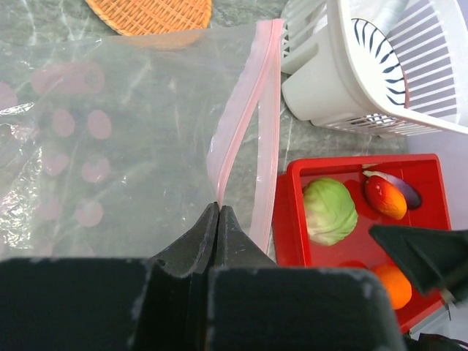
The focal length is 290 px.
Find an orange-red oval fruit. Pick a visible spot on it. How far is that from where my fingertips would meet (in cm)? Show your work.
Where the fingertips would meet: pixel (221, 211), depth ~ 14.9 cm
Orange-red oval fruit: pixel (384, 197), depth ~ 52.6 cm
Ahead = object depth - fingertip depth = 52.6 - 14.9 = 37.7 cm
Right of the fingertips ~ 28.6 cm
Down from the fingertips ~ 1.9 cm
Total distance = sqrt(ahead**2 + right**2 + down**2) = sqrt(37.7**2 + 28.6**2 + 1.9**2) = 47.4 cm
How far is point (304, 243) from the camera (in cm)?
36.6
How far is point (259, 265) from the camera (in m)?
0.075
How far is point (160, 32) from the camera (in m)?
0.369
